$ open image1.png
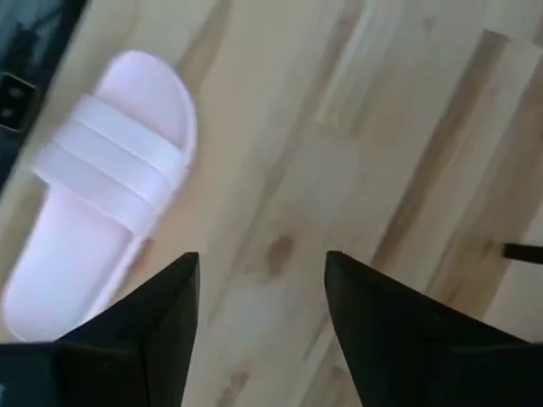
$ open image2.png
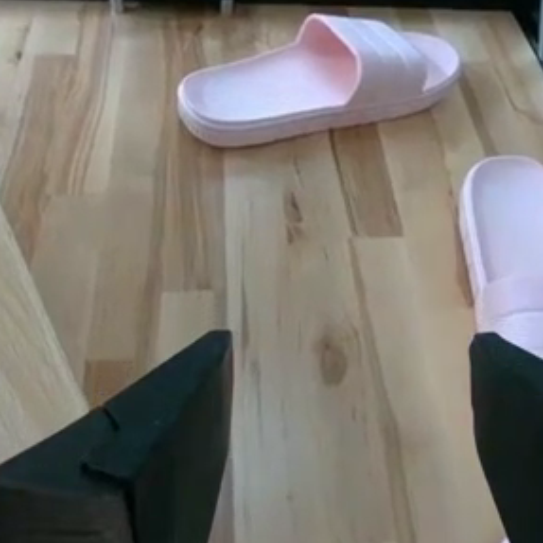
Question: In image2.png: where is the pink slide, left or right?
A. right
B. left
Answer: A

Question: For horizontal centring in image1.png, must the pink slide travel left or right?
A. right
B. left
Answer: A

